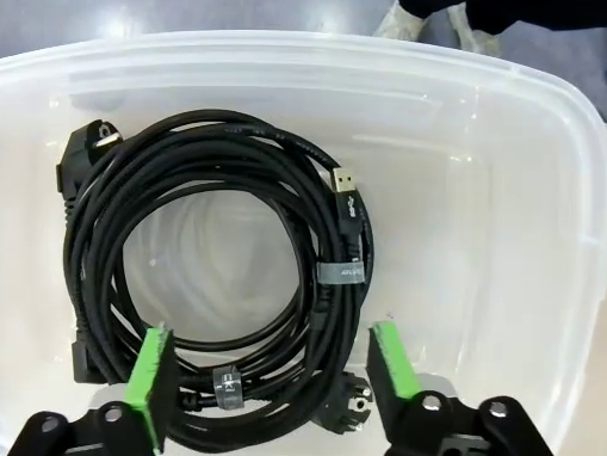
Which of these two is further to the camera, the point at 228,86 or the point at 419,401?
the point at 228,86

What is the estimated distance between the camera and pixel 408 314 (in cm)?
26.3

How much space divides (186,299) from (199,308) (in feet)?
0.034

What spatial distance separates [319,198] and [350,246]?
2.9 centimetres

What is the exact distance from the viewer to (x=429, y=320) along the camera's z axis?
26.3 centimetres

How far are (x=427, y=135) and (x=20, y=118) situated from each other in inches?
9.53

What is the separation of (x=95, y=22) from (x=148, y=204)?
1.254 m

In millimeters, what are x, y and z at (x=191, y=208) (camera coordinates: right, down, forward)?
(-69, -12, 261)

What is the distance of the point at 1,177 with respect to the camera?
0.222m

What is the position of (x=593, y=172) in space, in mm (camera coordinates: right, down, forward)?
(120, -23, 150)

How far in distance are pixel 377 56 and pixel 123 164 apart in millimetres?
135

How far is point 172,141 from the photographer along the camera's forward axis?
205mm

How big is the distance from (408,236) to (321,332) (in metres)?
0.083

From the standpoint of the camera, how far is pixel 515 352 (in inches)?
7.79

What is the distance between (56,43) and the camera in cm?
114.9

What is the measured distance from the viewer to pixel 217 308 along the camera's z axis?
26.6cm

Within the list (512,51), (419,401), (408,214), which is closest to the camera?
(419,401)

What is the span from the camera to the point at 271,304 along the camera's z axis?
10.43 inches

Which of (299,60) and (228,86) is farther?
(228,86)

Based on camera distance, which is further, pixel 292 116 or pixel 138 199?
pixel 292 116

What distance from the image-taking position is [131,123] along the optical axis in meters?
0.228

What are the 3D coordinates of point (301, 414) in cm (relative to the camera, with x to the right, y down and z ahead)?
(0.0, 9.9, 21.4)

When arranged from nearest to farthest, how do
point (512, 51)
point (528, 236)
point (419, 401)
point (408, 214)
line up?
point (419, 401) < point (528, 236) < point (408, 214) < point (512, 51)
